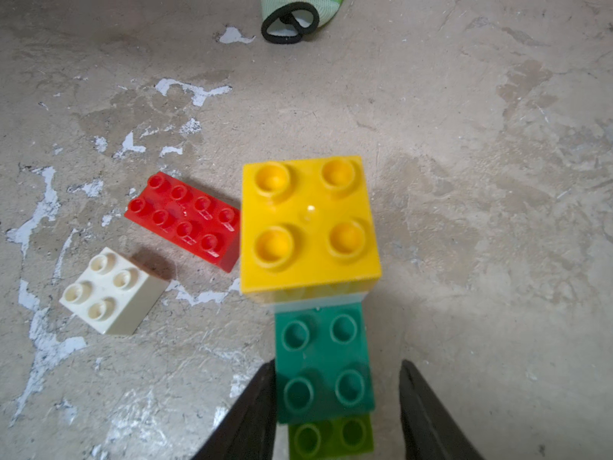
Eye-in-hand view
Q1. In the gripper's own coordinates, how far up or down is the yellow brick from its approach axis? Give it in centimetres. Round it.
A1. up: 6 cm

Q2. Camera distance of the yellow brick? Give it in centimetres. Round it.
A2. around 6 cm

